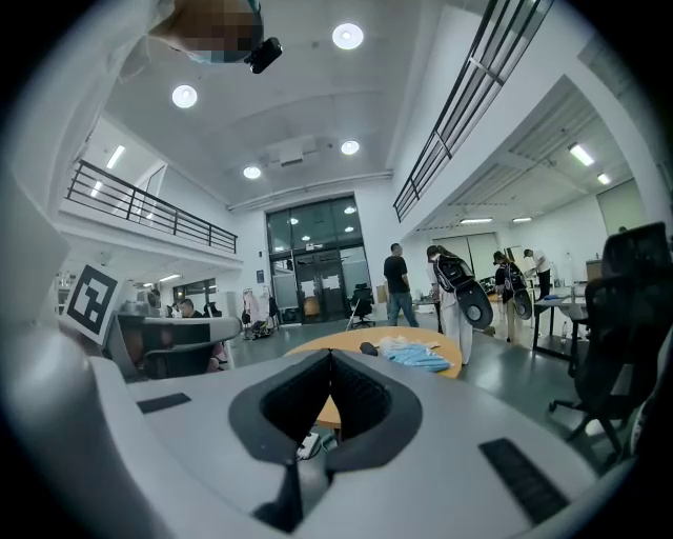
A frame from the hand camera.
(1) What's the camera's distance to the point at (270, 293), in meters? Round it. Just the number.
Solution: 4.8
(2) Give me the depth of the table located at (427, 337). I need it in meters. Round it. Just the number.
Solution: 0.8
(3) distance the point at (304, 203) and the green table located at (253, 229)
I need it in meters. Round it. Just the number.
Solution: not in this picture
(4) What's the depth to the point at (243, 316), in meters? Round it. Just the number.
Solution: 4.4
